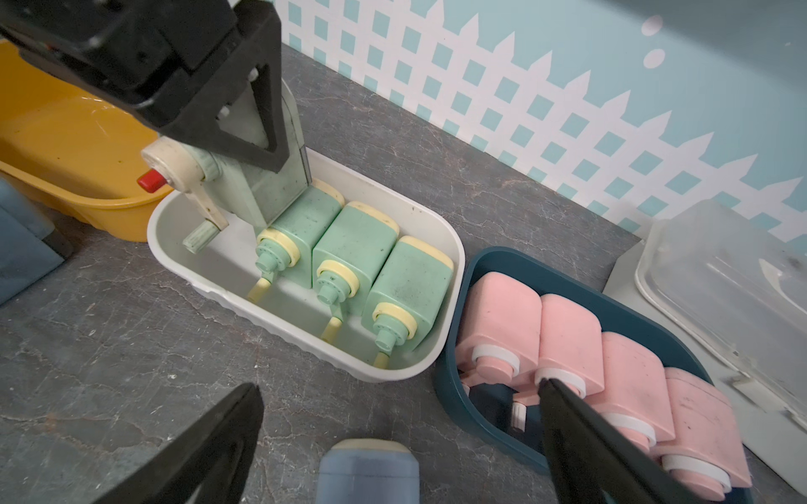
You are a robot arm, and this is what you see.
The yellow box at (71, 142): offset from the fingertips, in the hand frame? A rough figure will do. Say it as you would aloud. Thirty-five centimetres to the left, then four centimetres up, then twenty-five centimetres forward.
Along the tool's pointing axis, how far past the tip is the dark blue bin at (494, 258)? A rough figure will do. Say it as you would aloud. Nineteen centimetres.
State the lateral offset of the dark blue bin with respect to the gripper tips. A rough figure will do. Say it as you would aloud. Ten centimetres to the right.
